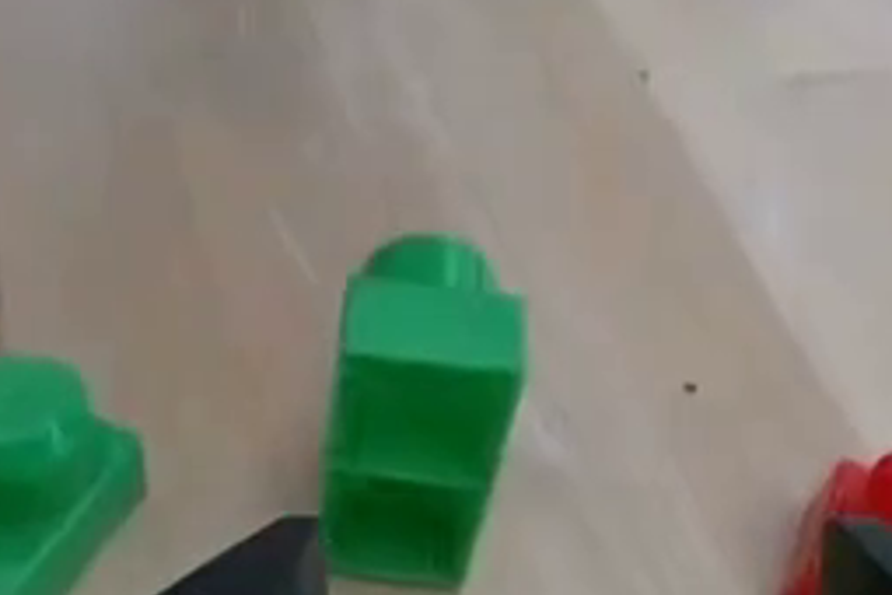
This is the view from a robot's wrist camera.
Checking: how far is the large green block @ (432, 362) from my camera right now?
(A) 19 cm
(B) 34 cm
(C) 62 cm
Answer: (A)
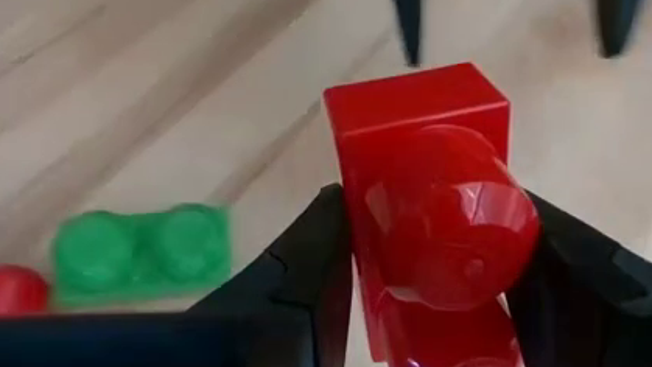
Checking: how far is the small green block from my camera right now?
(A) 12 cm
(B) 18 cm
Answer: (B)
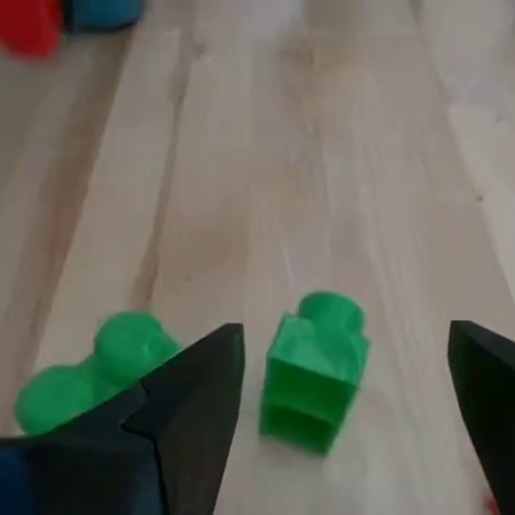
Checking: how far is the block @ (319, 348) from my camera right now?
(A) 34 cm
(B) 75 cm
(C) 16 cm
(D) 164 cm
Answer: (C)
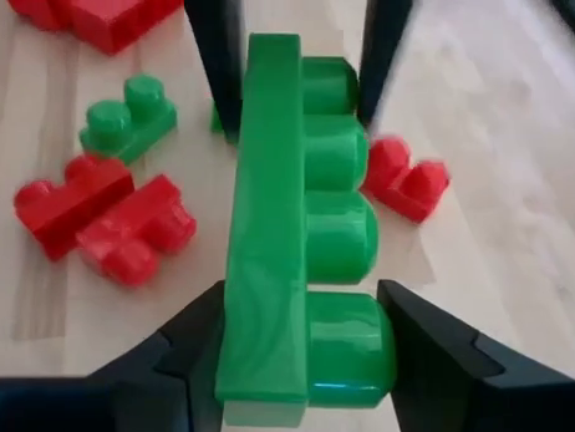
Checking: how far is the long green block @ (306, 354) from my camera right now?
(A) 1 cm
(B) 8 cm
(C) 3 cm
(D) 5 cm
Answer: (B)
